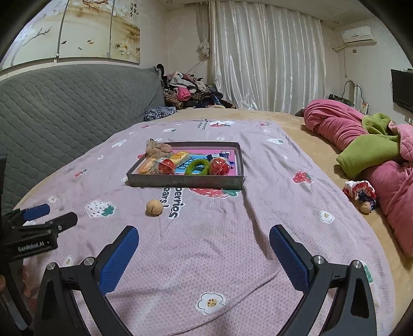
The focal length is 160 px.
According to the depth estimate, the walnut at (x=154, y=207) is 286 mm from the camera.
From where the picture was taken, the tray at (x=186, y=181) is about 374 mm away.
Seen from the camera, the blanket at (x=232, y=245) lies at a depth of 221 mm.
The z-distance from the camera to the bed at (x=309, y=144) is 616 mm.
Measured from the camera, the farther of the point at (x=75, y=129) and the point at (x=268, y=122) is the point at (x=268, y=122).
